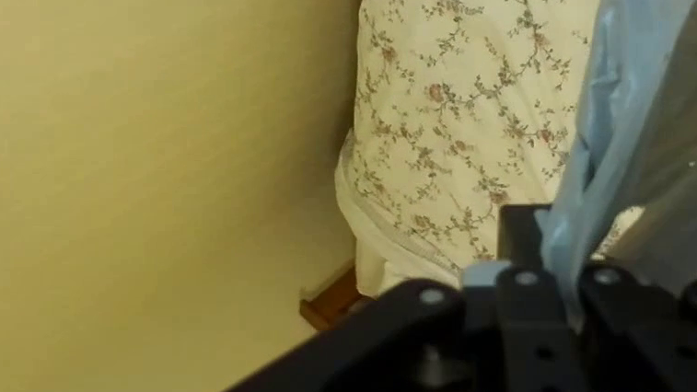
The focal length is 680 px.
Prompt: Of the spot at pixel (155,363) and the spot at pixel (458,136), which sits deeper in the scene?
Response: The spot at pixel (155,363)

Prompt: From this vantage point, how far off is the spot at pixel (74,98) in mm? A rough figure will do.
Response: Approximately 981mm

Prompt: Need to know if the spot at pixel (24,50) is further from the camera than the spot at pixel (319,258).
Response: Nope

